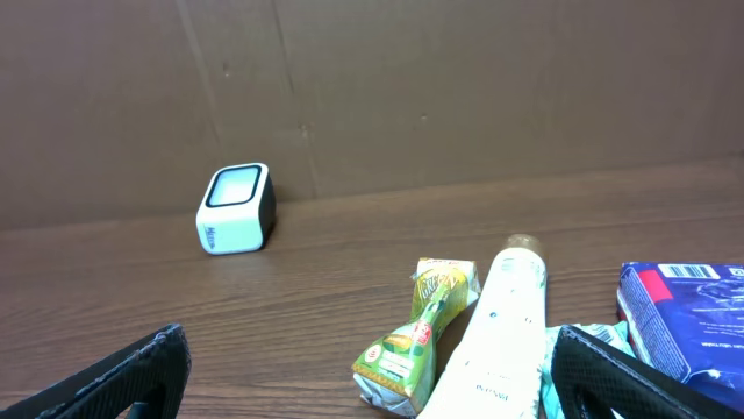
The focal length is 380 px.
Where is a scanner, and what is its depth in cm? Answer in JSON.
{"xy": [237, 208], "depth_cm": 50.7}
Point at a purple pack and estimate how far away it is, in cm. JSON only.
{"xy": [688, 317], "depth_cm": 24.2}
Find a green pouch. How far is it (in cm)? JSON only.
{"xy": [421, 338], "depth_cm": 26.5}
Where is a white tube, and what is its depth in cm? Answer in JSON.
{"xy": [493, 335], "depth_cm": 28.1}
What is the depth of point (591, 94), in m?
0.541
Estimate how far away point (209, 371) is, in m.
0.337
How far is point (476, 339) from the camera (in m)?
0.286
